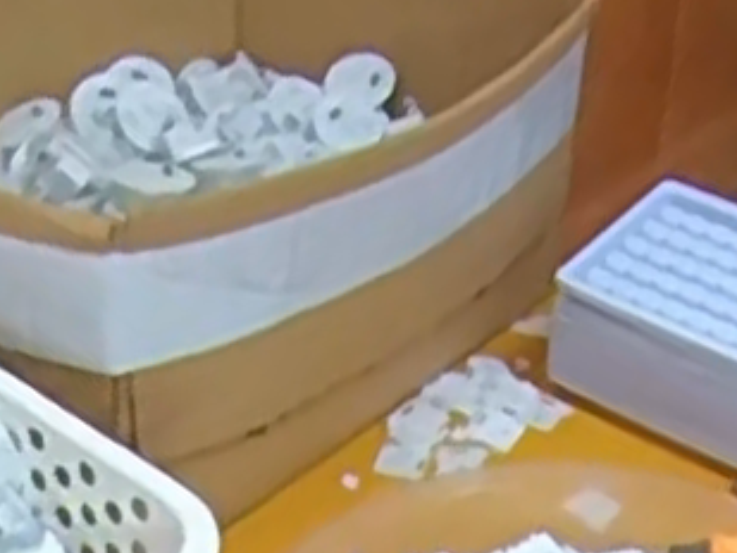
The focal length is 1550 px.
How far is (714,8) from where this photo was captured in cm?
138.1

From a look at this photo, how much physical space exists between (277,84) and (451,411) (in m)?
0.180

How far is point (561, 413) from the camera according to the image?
2.115ft

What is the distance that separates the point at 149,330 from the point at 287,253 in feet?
0.173

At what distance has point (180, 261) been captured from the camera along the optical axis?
49.4 centimetres

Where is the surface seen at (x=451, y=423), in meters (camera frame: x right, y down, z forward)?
(0.034, 0.060, 0.634)

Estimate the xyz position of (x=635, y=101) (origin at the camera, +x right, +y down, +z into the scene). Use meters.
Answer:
(0.246, -0.161, 1.412)

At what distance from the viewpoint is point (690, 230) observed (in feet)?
2.167

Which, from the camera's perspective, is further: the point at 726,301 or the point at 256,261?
the point at 726,301

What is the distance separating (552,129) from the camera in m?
0.646

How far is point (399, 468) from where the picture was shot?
61.8cm

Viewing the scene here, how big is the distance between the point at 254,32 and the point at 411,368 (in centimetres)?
22.7

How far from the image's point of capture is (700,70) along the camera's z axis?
141.7cm

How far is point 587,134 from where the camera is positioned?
1429 millimetres

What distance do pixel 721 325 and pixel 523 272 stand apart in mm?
100

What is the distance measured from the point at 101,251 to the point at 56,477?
7.0cm

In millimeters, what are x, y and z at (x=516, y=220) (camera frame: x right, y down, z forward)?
(63, -24, 654)

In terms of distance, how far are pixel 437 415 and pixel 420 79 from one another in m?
0.167

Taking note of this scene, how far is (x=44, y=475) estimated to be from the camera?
46.6 centimetres
